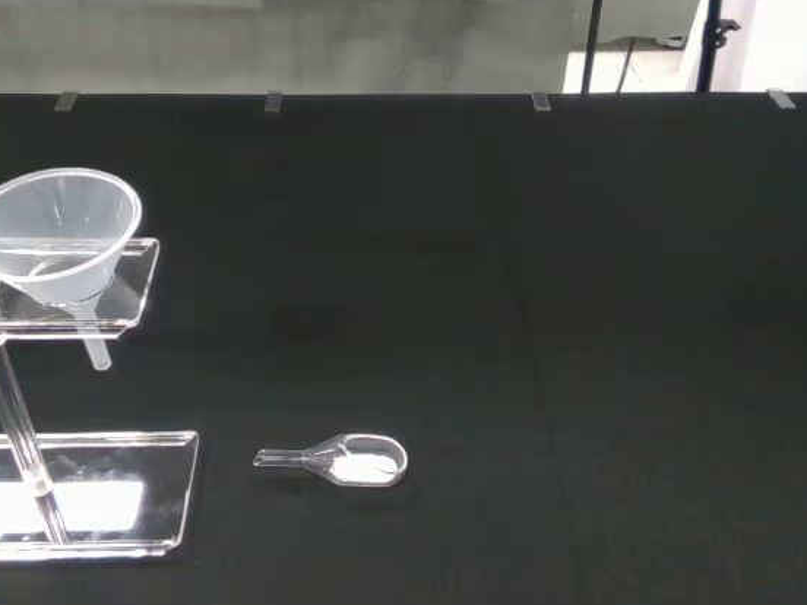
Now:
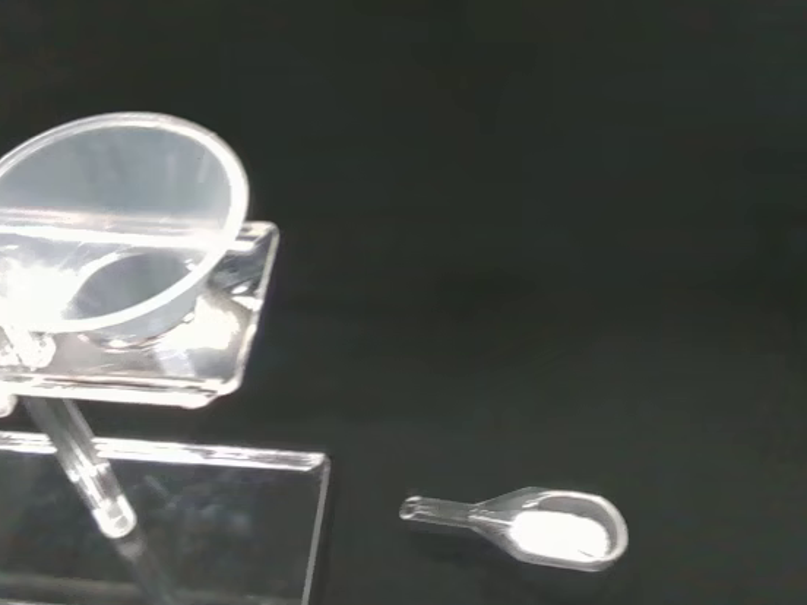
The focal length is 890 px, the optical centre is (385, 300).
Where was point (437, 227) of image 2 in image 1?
[277, 280]
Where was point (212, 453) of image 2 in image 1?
[111, 438]
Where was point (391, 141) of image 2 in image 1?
[241, 224]
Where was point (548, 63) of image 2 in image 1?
[359, 168]
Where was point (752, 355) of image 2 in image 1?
[498, 352]
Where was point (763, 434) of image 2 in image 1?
[504, 399]
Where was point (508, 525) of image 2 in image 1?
[329, 462]
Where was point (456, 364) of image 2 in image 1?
[292, 369]
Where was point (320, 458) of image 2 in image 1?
[192, 434]
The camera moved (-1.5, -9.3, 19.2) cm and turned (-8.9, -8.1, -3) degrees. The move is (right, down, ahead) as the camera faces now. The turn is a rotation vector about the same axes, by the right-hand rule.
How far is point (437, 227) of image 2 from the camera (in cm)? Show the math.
Same point in image 1: (277, 280)
Lens distortion: small
Without the rotation = (277, 280) rotated by (8.9, 8.1, 3) degrees = (408, 138)
Shift in y = 138 - 227 = -89 px
Pixels from centre = 138 - 300 = -162 px
Depth = (focal length × move down - pixels from centre × move ahead) / shift = (890 × (-9.3) - (-162) × 19.2) / (-89) = (-8277 - (-3110.4)) / (-89) = -5166.6 / (-89) = 58.1 cm
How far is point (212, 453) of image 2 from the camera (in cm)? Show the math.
Same point in image 1: (111, 438)
Lens distortion: small
Without the rotation = (111, 438) rotated by (8.9, 8.1, 3) degrees = (243, 286)
Shift in y = 286 - 453 = -167 px
Pixels from centre = 286 - 300 = -14 px
Depth = (focal length × move down - pixels from centre × move ahead) / shift = (890 × (-9.3) - (-14) × 19.2) / (-167) = (-8277 - (-268.8)) / (-167) = -8008.2 / (-167) = 48.0 cm
